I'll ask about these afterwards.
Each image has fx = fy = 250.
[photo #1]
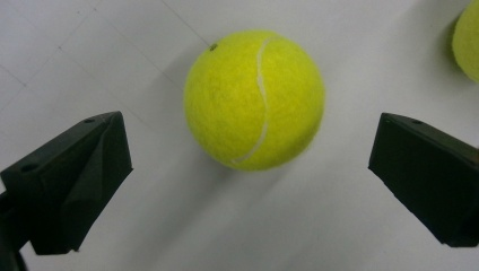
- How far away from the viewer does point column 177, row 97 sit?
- 151 millimetres.
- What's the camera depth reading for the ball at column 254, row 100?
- 93 millimetres.
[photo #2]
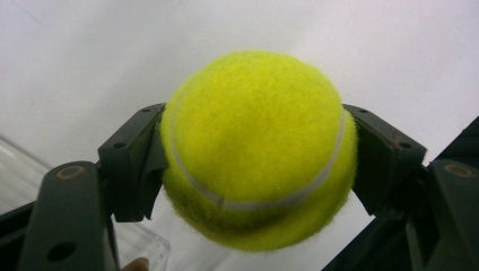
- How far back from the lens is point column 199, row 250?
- 195 millimetres.
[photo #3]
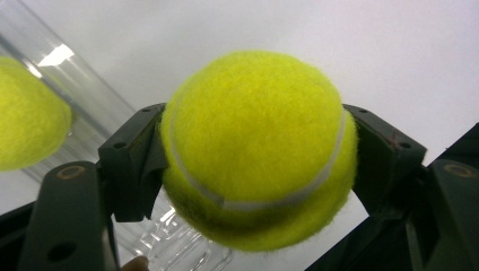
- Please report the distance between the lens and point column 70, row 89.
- 180 millimetres.
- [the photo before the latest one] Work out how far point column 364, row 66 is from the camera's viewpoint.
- 178 millimetres.
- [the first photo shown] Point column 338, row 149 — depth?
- 164 millimetres.
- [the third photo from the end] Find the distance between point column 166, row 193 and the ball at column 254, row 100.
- 97 millimetres.
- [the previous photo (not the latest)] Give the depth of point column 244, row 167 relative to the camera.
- 65 millimetres.
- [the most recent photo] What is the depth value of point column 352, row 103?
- 216 millimetres.
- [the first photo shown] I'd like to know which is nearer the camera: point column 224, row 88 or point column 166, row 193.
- Point column 224, row 88.
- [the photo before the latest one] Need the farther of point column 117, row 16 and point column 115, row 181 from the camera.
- Point column 117, row 16.
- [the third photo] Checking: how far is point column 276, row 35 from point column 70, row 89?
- 161 millimetres.
